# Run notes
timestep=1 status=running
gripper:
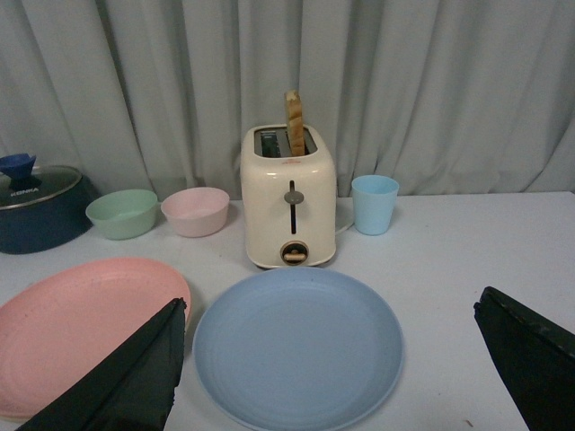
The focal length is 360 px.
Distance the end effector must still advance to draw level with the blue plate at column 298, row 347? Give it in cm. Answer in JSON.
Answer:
{"estimate_cm": 20.1}
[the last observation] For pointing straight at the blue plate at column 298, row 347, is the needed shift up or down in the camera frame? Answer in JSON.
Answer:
{"estimate": "down"}
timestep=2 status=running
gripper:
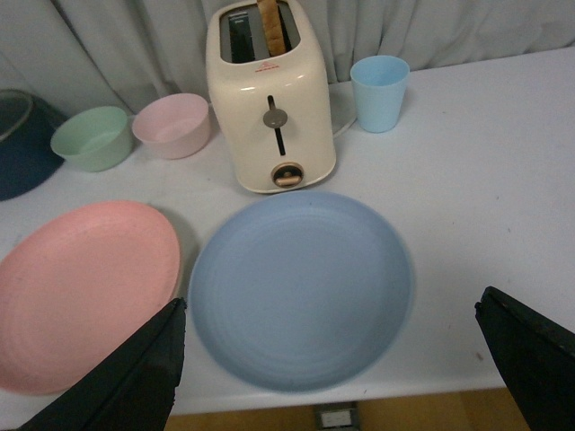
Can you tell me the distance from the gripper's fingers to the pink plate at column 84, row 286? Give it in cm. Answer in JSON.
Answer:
{"estimate_cm": 40.4}
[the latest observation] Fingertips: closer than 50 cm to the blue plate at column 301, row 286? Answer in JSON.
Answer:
{"estimate": true}
